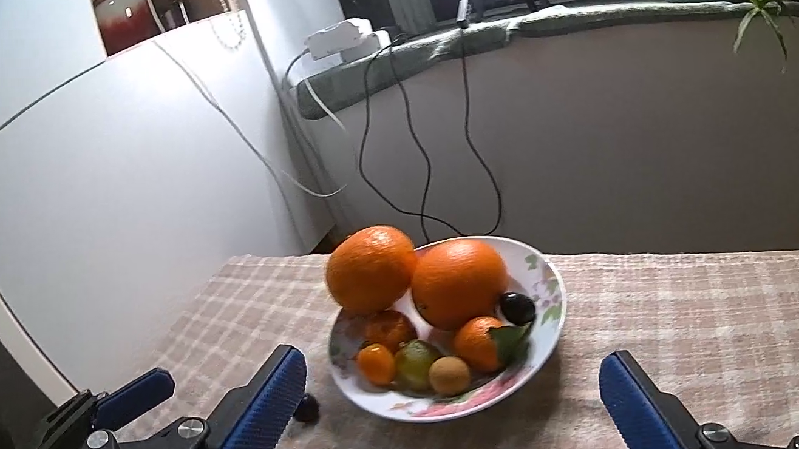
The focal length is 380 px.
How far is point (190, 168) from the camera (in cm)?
49.2
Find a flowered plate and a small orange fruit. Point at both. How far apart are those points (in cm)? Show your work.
Flowered plate: at (533, 276), depth ≈ 28.1 cm
Small orange fruit: at (476, 347), depth ≈ 22.8 cm
Difference in the image plane ≈ 6.2 cm
Depth difference = 28.1 - 22.8 = 5.3 cm
Total distance = √(difference in the image plane² + depth difference²) = √(6.2² + 5.3²) = 8.2 cm
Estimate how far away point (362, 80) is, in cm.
57.3
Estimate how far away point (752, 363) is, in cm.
18.1
